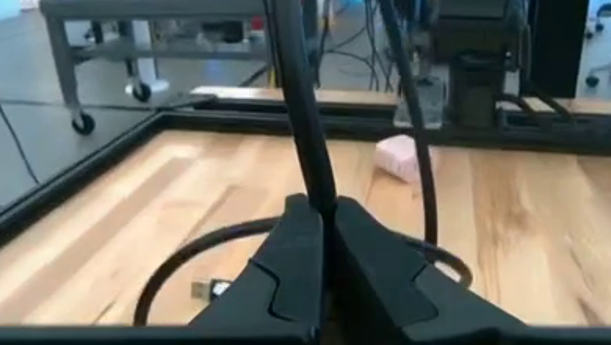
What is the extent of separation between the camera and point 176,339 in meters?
0.035

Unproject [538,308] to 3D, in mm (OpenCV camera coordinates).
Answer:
(141, 82, 321)

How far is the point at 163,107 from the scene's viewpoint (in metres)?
0.624

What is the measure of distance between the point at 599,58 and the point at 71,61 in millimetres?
3089

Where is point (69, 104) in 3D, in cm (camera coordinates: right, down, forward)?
(-124.7, -35.9, 259.6)

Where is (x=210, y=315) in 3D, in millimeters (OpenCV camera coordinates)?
(-11, 17, 60)

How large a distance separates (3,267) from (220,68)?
129.42 inches

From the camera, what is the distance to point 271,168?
50.8cm

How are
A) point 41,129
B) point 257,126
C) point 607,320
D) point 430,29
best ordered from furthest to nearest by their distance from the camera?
1. point 41,129
2. point 257,126
3. point 430,29
4. point 607,320

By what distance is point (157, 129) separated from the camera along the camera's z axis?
602mm

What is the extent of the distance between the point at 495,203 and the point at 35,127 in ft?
9.096

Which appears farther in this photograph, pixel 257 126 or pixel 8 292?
pixel 257 126

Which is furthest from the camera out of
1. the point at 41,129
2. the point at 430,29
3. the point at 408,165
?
the point at 41,129

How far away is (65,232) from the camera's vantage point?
0.413m

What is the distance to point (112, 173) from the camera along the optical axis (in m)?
0.510

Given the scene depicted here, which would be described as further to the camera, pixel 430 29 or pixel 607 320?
pixel 430 29

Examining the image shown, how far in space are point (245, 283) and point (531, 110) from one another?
51.4 centimetres

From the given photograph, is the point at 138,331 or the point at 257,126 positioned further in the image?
the point at 257,126

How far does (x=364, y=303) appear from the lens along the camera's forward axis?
0.076 metres

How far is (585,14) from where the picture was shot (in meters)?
0.834

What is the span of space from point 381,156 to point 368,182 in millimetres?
31

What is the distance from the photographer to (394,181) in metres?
0.475

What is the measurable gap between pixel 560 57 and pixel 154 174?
2.338 feet
